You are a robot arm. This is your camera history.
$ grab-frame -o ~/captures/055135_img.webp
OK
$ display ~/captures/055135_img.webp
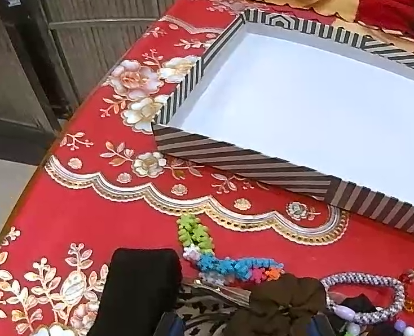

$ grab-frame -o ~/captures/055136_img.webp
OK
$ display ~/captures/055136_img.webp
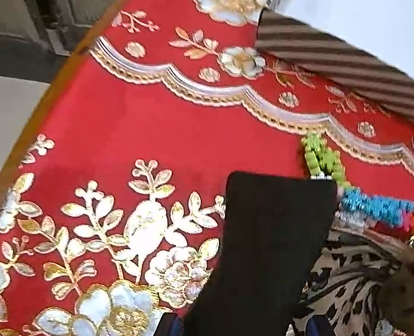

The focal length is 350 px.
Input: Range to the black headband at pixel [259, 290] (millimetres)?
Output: 127 mm.
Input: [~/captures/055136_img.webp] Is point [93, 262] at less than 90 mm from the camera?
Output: No.
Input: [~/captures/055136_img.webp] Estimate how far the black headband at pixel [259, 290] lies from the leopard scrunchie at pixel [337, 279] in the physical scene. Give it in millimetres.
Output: 45 mm.
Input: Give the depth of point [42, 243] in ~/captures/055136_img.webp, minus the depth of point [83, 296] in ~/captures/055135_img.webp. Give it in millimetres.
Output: -70 mm.
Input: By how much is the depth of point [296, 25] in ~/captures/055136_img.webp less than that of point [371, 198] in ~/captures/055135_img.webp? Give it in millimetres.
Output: 42 mm.
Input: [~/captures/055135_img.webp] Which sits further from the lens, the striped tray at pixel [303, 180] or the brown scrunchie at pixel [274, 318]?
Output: The striped tray.
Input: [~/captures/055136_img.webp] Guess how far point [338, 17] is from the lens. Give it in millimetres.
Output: 244 mm.
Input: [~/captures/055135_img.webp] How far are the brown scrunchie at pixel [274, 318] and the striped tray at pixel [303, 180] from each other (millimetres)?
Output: 111 mm.
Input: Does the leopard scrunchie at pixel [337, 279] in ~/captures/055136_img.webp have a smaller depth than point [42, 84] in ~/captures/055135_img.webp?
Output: Yes.
